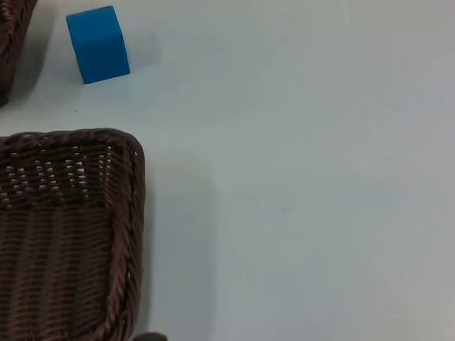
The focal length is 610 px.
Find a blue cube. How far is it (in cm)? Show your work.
Location: (95, 31)
Edge pixels: (89, 10), (106, 78)
Size in pixels = √((106 − 89)² + (78 − 10)²) = 70 px
Real size ≈ 6.6 cm
Depth = focal length × real size / size in pixels = 610 × 6.6 / 70 = 57.5 cm
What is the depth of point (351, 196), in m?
0.49
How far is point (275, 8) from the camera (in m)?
0.67
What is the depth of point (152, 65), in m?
0.63
